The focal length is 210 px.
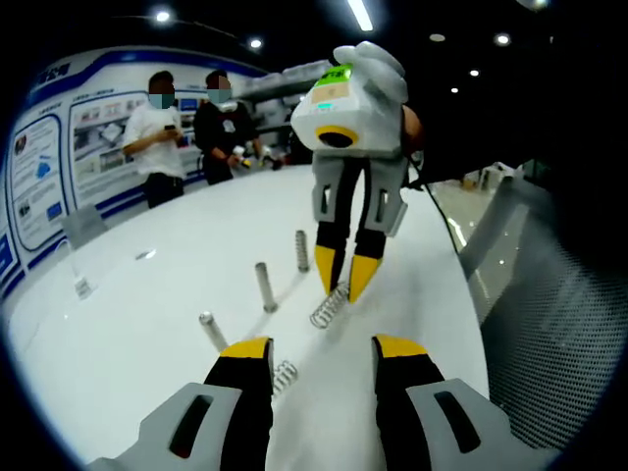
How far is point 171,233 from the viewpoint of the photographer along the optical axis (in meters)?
0.448

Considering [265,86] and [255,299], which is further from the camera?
[265,86]

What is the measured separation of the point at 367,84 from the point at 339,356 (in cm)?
20.4

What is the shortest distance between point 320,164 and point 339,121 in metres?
0.072

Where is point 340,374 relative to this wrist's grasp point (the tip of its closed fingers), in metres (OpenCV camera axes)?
(0.014, 0.050, 0.029)

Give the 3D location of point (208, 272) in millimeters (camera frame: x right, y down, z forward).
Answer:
(-169, 48, 285)

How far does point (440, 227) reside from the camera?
403 millimetres

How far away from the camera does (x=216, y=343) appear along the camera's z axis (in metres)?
0.137

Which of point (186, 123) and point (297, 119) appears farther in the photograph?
point (186, 123)

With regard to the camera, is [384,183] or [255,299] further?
[255,299]

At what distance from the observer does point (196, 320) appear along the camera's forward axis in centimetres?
19.6

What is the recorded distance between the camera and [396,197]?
14.9cm

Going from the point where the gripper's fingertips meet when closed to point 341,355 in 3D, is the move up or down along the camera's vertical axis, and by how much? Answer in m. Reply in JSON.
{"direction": "down", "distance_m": 0.041}

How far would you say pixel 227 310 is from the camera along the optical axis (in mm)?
214

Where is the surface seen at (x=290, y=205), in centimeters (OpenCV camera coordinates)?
(-7.9, -10.0, 57.6)

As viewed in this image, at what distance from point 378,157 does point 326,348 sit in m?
0.167

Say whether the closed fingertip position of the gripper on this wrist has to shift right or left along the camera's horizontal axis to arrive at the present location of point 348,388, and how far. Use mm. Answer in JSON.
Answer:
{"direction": "right", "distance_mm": 20}

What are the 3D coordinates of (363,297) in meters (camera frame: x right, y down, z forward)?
(0.051, 0.065, 0.229)

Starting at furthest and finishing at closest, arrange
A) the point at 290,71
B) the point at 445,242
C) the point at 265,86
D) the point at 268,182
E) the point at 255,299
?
the point at 265,86, the point at 290,71, the point at 268,182, the point at 445,242, the point at 255,299

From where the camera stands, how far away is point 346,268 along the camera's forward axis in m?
0.285

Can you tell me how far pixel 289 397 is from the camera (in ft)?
0.411

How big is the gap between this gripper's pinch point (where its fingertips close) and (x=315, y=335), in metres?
0.075

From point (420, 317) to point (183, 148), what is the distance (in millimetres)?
2514

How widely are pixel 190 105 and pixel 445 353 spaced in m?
2.747

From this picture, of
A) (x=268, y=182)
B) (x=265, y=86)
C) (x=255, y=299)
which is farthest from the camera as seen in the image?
(x=265, y=86)

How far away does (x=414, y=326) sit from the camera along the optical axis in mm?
183

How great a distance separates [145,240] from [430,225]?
2.327 ft
